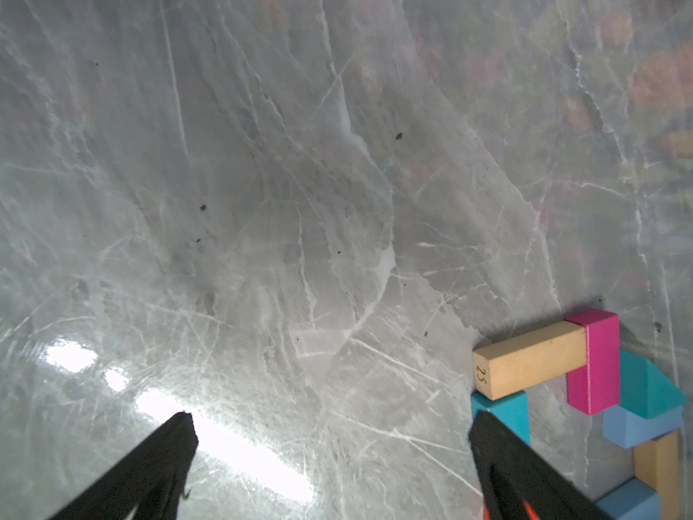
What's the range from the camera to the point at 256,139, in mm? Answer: About 136 mm
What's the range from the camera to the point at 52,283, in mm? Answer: About 119 mm
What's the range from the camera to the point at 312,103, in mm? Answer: About 142 mm
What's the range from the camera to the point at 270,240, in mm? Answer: About 142 mm
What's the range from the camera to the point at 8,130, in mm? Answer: About 110 mm
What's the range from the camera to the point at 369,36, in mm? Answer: About 147 mm
